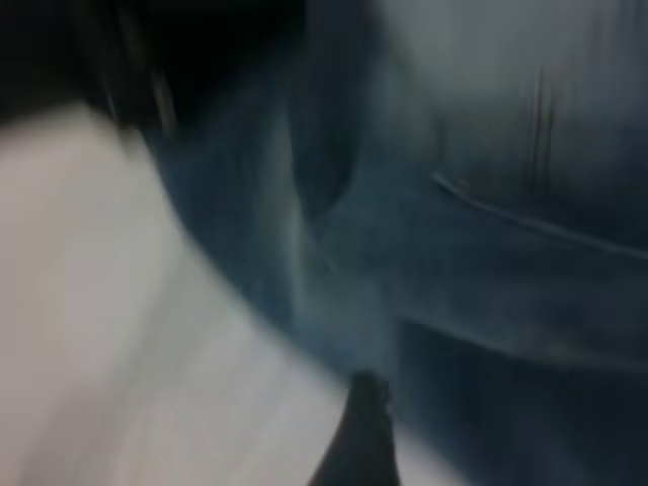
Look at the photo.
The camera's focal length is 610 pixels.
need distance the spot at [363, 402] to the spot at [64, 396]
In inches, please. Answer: 16.0 inches
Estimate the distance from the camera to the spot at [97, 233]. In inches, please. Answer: 18.3 inches
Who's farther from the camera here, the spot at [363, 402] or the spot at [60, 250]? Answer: the spot at [60, 250]
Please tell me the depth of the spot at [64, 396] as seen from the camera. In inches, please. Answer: 18.0 inches
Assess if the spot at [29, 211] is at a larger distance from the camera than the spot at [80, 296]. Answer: yep
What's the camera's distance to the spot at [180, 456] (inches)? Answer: 13.7 inches
